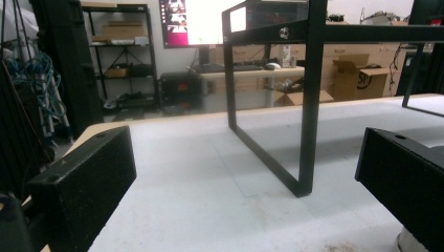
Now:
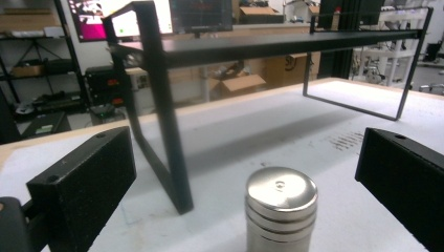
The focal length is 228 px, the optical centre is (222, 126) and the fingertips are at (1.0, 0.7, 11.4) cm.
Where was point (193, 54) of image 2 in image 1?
[347, 30]
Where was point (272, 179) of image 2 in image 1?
out of view
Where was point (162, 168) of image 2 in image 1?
[266, 154]
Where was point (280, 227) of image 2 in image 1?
out of view
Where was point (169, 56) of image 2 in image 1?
[326, 30]
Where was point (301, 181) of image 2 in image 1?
out of view
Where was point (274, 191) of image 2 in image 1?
out of view
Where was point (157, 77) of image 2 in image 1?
[314, 49]
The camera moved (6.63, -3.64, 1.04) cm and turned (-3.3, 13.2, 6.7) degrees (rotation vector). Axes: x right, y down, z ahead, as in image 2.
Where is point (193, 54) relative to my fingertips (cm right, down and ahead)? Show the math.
In image 1: (347, 30)
Lens distortion: small
Without the rotation = (347, 30) rotated by (3.3, -13.2, -6.7) degrees = (276, 13)
Disparity in x = 276 - 193 = 83 px
Pixels from centre = 276 - 222 = 54 px
Depth = (focal length * move right - pixels from centre * move ahead) / disparity = (228 * 6.63 - 54 * 1.04) / 83 = (1511.64 - 56.16) / 83 = 1455.48 / 83 = 17.5 cm
Right of the camera = (x - centre x) * depth / focal length = (193 - 222) * 17.5 / 228 = -2.2 cm
Down from the camera = (y - centre y) * depth / focal length = (54 - 126) * 17.5 / 228 = -5.5 cm
From the fingertips = (right, down, depth) - fingertips = (-2.2, -5.5, 17.5) - (1.0, 0.7, 11.4) = (-3.2, -6.2, 6.1) cm
Would the fingertips close on that exact spot? no
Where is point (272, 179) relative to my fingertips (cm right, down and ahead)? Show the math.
In image 1: out of view, so can't triangulate
Depth by eye ~ 13.8 cm
Right of the camera = (x - centre x) * depth / focal length = (272 - 222) * 13.8 / 228 = 3.0 cm
Down from the camera = (y - centre y) * depth / focal length = (179 - 126) * 13.8 / 228 = 3.2 cm
From the fingertips = (right, down, depth) - fingertips = (3.0, 3.2, 13.8) - (1.0, 0.7, 11.4) = (2.0, 2.5, 2.4) cm
Would the fingertips close on that exact spot? no
